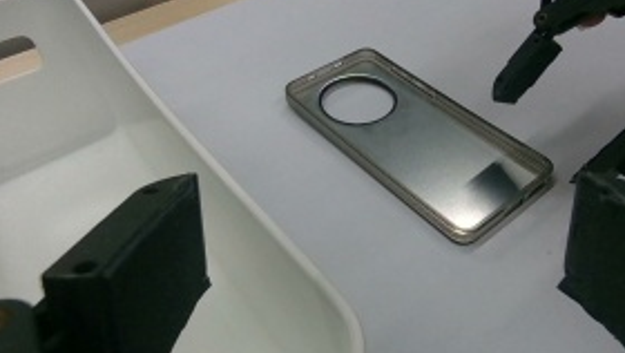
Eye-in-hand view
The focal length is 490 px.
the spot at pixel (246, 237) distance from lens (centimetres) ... 16.4
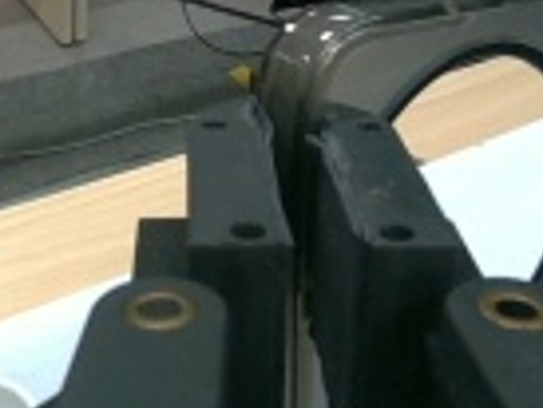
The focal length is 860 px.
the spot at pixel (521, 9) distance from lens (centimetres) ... 14.1
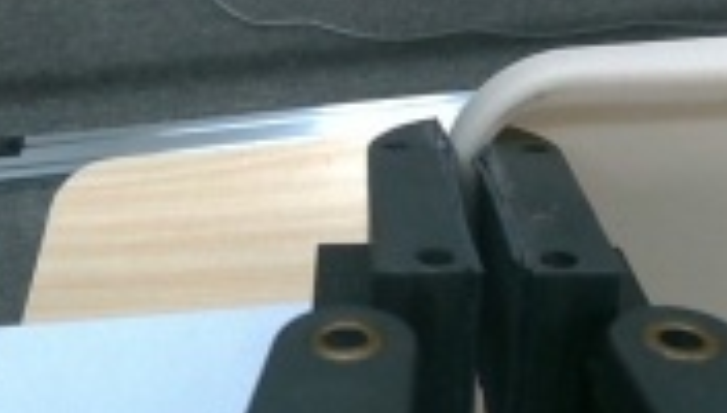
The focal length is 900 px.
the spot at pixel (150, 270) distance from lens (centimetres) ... 34.7
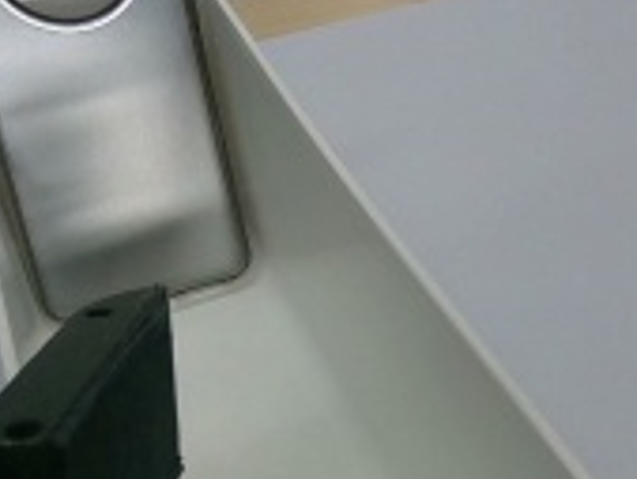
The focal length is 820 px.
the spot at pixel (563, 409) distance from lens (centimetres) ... 27.9
